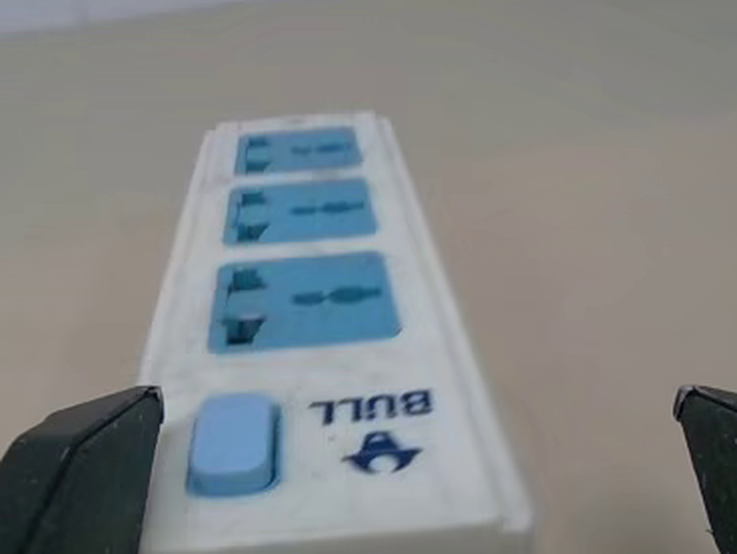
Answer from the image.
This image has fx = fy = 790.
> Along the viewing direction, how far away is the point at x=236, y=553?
3.7in
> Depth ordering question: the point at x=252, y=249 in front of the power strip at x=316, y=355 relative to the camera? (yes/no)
No
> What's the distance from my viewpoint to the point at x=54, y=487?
2.7in
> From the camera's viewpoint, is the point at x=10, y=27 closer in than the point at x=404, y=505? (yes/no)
No
